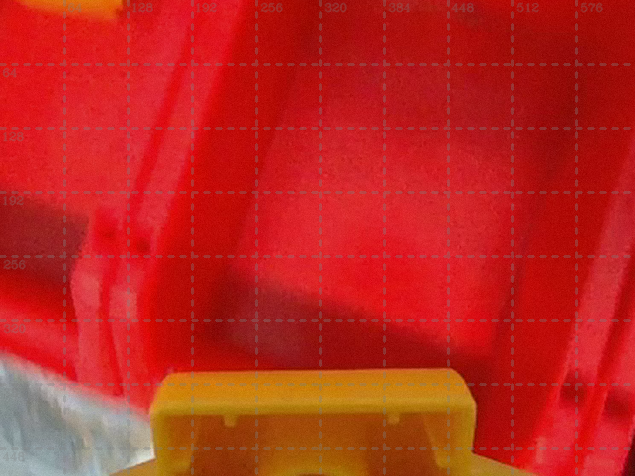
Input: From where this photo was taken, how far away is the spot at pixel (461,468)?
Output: 65 millimeters
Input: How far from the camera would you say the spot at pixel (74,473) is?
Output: 250 millimeters
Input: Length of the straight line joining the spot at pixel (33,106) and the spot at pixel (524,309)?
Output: 196 millimeters
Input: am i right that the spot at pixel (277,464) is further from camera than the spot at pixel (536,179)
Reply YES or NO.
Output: NO
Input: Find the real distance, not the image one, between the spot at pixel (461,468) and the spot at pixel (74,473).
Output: 223 millimeters
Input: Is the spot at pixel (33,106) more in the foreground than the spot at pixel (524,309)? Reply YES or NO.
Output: NO
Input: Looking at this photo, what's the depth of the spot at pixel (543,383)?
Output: 167 millimeters
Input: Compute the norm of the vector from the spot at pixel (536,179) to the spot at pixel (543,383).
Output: 90 millimeters
